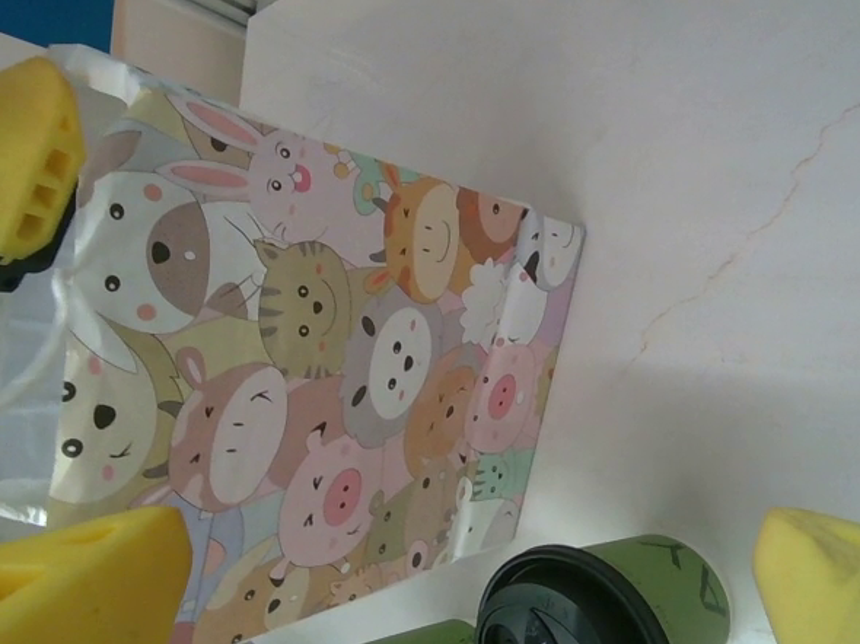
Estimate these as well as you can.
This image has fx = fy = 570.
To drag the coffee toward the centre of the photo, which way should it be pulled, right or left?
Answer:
Left
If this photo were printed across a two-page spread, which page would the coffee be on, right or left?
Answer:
Right
